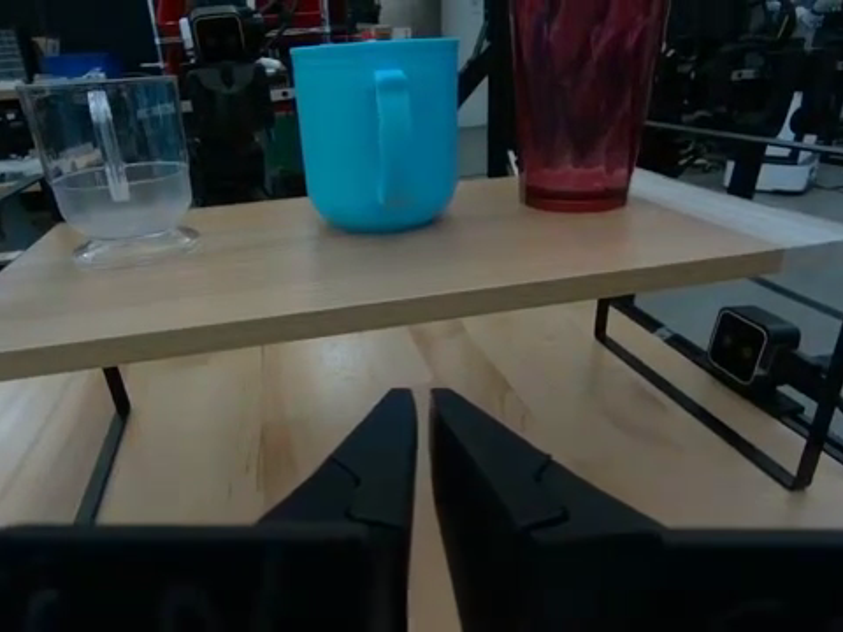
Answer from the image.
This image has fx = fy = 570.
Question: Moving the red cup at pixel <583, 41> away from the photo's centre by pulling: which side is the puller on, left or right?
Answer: Right

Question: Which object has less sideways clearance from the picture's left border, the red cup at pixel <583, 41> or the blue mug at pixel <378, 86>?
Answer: The blue mug

